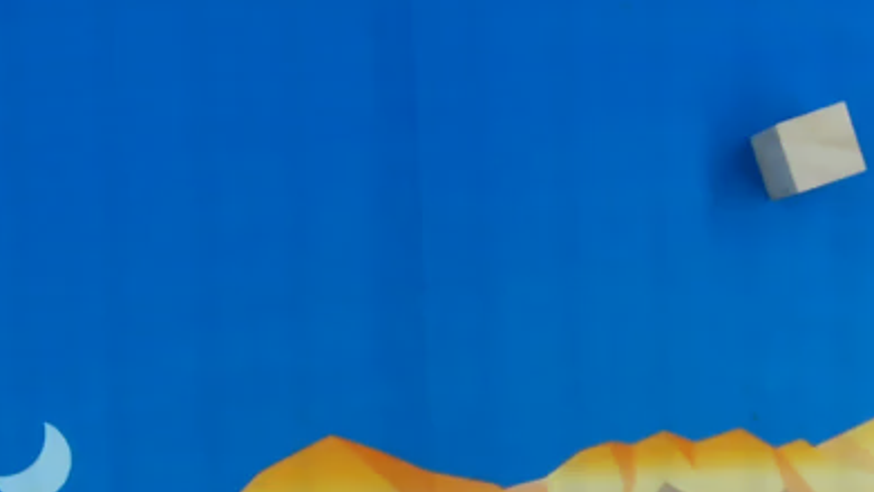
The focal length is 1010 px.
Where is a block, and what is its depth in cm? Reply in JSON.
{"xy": [805, 148], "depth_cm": 42.3}
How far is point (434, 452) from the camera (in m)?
0.451
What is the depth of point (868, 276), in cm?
45.1
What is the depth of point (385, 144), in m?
0.448
